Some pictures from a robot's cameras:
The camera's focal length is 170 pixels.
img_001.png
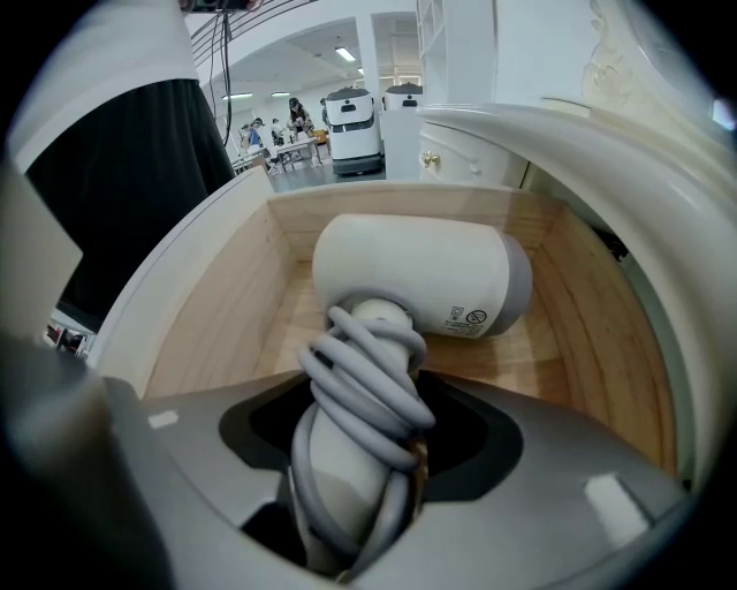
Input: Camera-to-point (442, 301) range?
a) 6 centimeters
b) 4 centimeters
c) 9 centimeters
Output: c
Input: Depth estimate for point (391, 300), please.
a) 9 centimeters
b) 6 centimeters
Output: a
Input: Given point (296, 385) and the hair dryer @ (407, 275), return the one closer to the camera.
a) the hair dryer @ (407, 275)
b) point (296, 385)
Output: b
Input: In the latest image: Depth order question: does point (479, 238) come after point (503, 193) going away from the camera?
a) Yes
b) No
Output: b
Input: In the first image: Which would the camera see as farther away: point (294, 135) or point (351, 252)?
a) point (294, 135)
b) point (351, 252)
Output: a
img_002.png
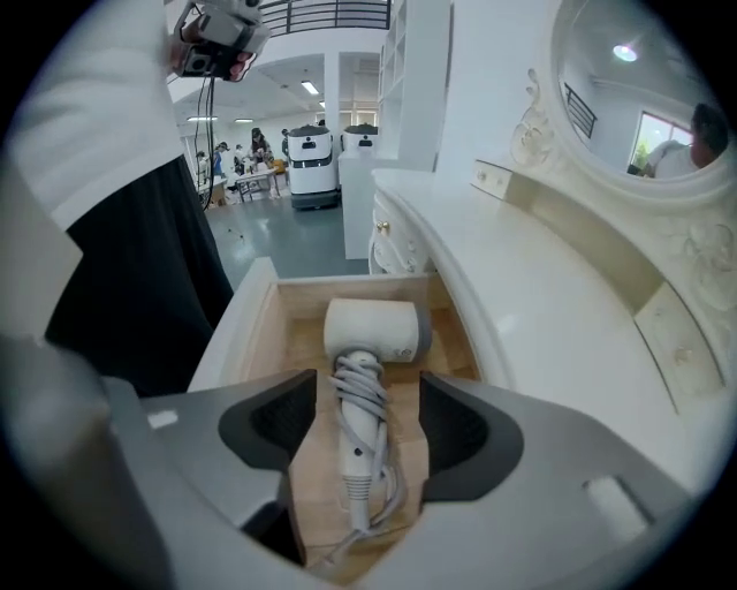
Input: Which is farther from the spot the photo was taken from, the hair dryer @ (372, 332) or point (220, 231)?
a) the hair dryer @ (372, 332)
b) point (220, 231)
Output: b
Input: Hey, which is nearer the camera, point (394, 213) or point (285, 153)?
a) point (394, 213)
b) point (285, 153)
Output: a
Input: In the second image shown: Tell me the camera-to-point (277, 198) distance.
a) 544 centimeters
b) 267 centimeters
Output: b
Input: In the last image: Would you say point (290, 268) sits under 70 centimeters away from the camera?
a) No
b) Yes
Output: a
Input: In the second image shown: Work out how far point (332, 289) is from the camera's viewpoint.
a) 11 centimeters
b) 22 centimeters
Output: b
